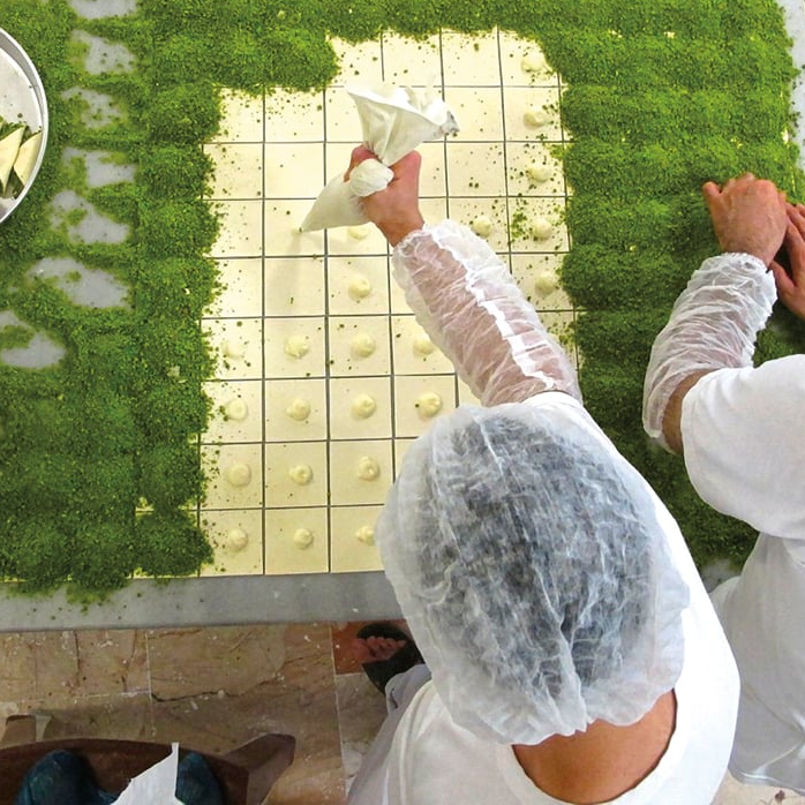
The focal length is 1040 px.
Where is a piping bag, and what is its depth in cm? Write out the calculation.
Location: (386, 141)
Endpoints: (315, 230), (426, 90)
Size in the image = √((426 − 315)² + (230 − 90)²) = 179 px
True size ≈ 21.3 cm
Distance from the camera = focal length × true size ÷ size in the image = 1040 × 21.3 ÷ 179 = 123.8 cm
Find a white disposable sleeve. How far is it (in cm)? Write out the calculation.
Location: (707, 330)
Endpoints: (644, 430), (759, 261)
Size in the image = √((759 − 644)² + (430 − 261)²) = 204 px
True size ≈ 25.4 cm
Distance from the camera = focal length × true size ÷ size in the image = 1040 × 25.4 ÷ 204 = 129.5 cm
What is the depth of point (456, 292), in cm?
118.8
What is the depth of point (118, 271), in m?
1.386
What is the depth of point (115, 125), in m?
1.423
